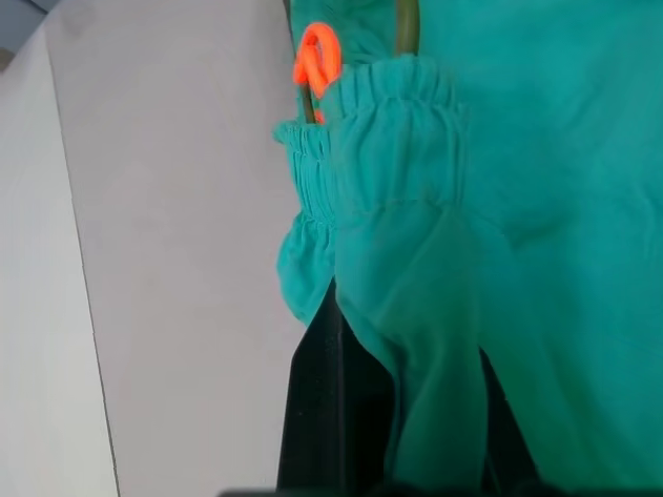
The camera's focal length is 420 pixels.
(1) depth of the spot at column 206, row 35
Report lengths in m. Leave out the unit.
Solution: 0.318
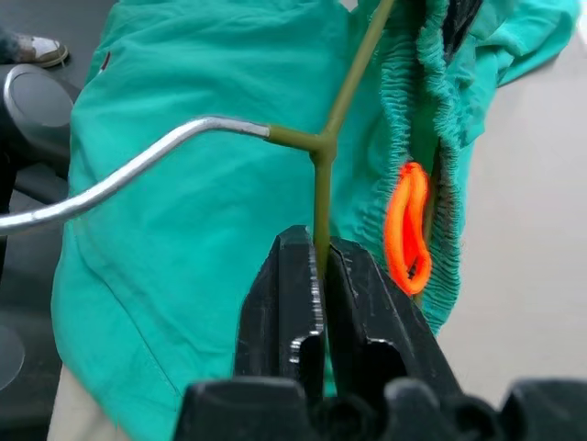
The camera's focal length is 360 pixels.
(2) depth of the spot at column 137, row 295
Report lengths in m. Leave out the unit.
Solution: 0.169
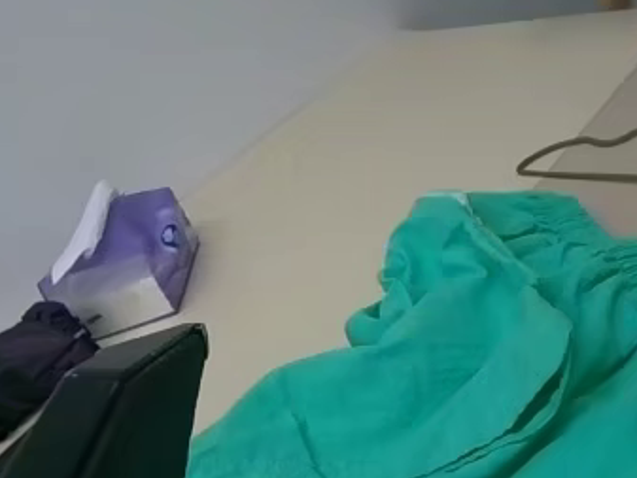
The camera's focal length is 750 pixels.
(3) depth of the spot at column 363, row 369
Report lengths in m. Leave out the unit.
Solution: 0.378
